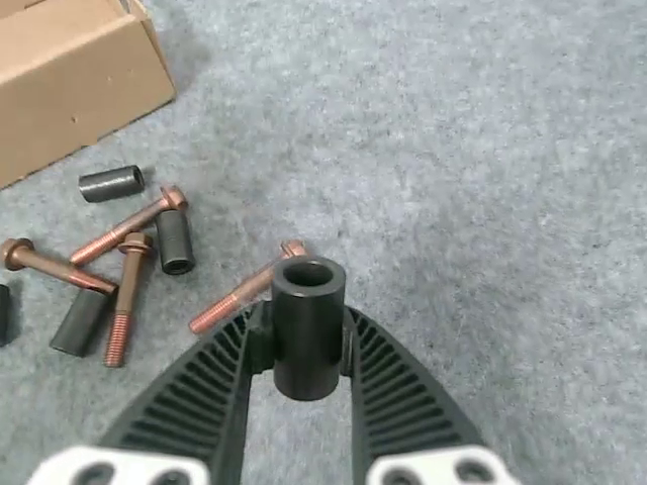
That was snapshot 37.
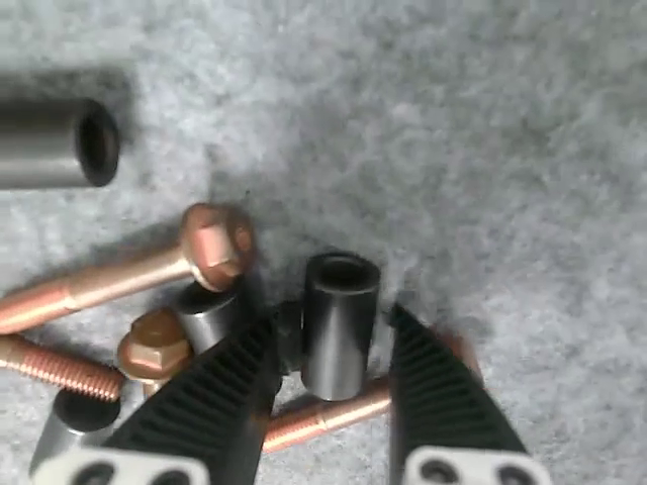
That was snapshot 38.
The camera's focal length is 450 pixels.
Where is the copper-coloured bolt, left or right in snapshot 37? left
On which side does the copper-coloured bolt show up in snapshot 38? left
